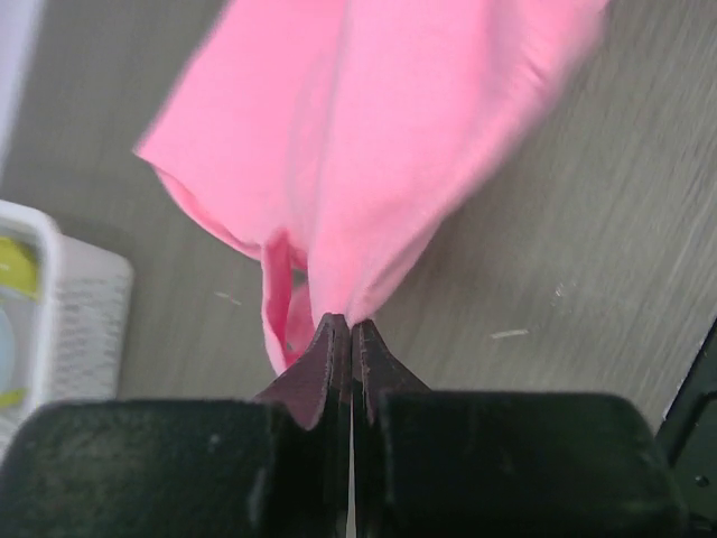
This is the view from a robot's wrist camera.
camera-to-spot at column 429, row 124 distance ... 10.5 inches
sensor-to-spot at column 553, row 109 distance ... 11.3 inches
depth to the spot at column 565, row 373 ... 11.1 inches
